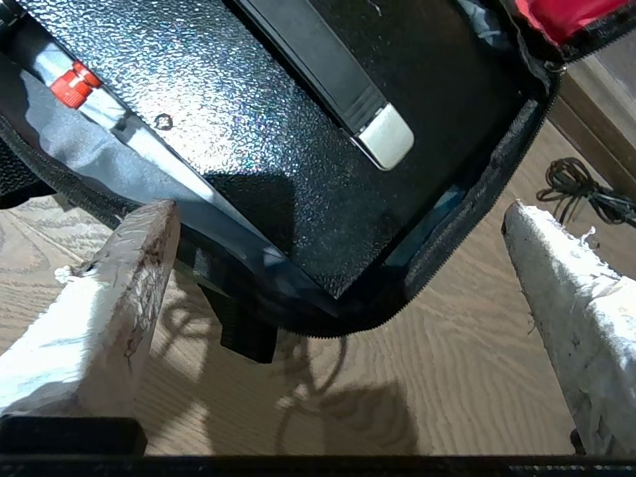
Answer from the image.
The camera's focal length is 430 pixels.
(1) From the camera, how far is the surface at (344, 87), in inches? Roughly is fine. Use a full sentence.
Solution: Seen from the camera, the surface at (344, 87) lies at a depth of 8 in.
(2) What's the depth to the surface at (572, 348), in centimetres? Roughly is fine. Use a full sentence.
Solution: From where the picture was taken, the surface at (572, 348) is about 9 cm away.
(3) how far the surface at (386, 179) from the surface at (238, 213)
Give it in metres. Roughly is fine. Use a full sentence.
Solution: The surface at (386, 179) and the surface at (238, 213) sit about 0.08 m from each other.
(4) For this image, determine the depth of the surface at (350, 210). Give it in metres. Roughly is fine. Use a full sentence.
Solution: The surface at (350, 210) sits 0.23 m from the camera.
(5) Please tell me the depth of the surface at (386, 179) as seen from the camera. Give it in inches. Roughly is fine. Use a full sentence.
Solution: The surface at (386, 179) sits 9 in from the camera.
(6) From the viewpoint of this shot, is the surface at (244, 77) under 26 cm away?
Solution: Yes
